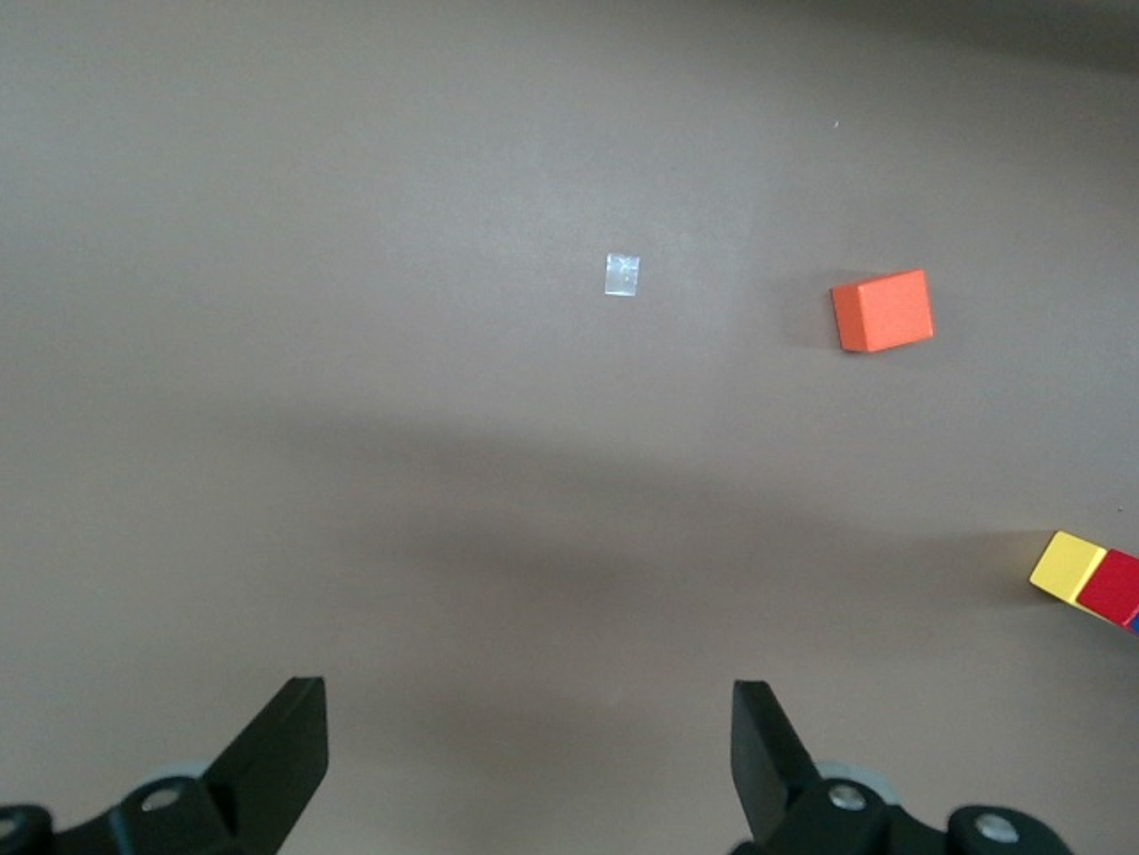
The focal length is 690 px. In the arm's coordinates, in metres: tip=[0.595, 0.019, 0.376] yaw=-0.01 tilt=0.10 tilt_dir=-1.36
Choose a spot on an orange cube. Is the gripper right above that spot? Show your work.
Orange cube: at (883, 312)
Where the gripper would land: (551, 424)
Offset right in the picture ≈ 0.241 m
Offset up in the picture ≈ 0.083 m
Picture right, in the arm's axes = (cos(yaw), sin(yaw)) = (cos(-0.01), sin(-0.01)) = (1.000, -0.010)
Picture up, in the arm's axes = (-sin(yaw), cos(yaw)) = (0.010, 1.000)
Move = offset right × picture right + offset up × picture up = 0.241 × (1.000, -0.010) + 0.083 × (0.010, 1.000) = (0.242, 0.081) m
New position = tip + move = (0.595, 0.019) + (0.242, 0.081) = (0.837, 0.100) m
Length of the move = √(0.242² + 0.081²) = 0.255 m
Lined up (within 0.02 m)? 0.255 ≥ 0.02, so no
